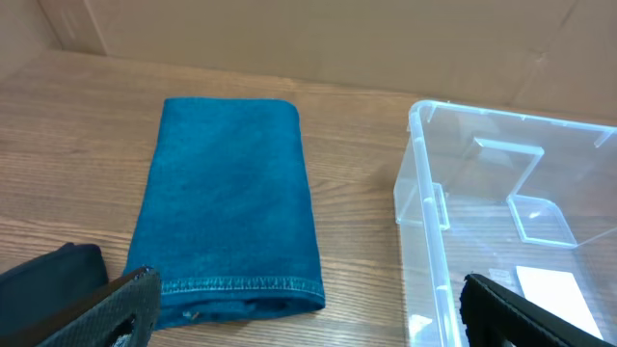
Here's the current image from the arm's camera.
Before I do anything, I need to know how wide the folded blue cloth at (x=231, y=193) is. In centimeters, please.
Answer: Looks like 18.9 centimeters.
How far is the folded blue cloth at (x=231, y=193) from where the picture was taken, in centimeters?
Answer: It's roughly 35.3 centimeters from the lens.
